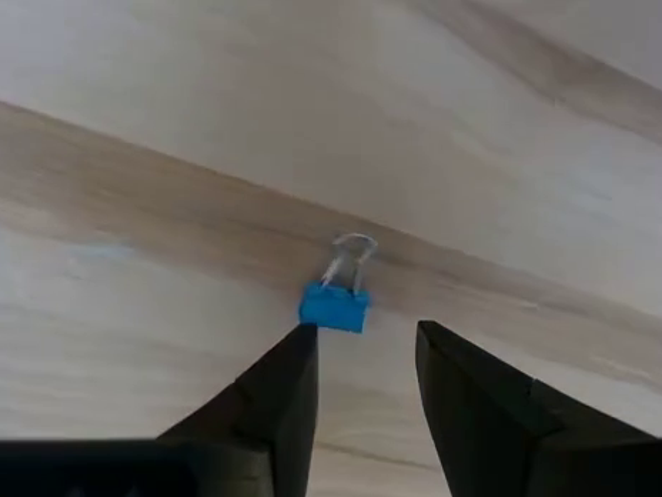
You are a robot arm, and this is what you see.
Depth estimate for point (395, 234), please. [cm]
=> I'd estimate 10.5 cm.
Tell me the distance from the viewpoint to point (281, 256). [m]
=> Its depth is about 0.104 m.
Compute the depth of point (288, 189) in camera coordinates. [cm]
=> I'd estimate 9.7 cm.
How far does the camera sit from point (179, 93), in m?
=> 0.086 m or so.
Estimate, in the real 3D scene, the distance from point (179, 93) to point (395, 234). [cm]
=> Best guess: 5.4 cm.
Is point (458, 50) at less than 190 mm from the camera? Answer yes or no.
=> Yes
